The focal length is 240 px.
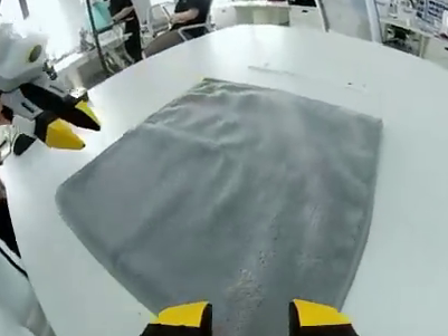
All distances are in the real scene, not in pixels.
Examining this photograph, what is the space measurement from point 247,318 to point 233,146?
192 mm

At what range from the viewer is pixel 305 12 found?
2.15 meters

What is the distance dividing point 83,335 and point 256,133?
11.65 inches

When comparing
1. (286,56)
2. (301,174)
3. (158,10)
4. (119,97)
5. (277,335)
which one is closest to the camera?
(277,335)

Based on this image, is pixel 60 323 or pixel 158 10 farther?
pixel 158 10

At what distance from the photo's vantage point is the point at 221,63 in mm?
556

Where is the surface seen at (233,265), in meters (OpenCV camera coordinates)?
(0.007, 0.078, 0.178)

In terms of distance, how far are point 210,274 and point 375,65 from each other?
64.5cm

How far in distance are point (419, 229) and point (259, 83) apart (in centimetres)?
36.8

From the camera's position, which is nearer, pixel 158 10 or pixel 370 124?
pixel 370 124

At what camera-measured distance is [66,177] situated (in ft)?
1.03

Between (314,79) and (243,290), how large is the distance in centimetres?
41.6

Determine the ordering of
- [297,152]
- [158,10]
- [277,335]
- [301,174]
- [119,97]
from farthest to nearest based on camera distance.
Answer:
[158,10]
[119,97]
[297,152]
[301,174]
[277,335]

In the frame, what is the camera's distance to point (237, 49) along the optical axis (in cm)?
65.2

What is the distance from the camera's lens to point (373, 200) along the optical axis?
0.20 m

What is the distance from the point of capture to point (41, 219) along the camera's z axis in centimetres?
25.9

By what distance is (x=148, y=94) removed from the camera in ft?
1.58

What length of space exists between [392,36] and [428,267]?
595.3 cm

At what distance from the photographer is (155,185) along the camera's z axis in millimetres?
258

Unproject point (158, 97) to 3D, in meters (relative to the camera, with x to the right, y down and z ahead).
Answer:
(-0.132, -0.145, 0.454)

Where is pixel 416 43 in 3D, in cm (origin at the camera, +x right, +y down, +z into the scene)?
(415.7, -306.1, 343.2)

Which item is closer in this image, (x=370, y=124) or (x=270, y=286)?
(x=270, y=286)

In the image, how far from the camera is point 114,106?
473mm
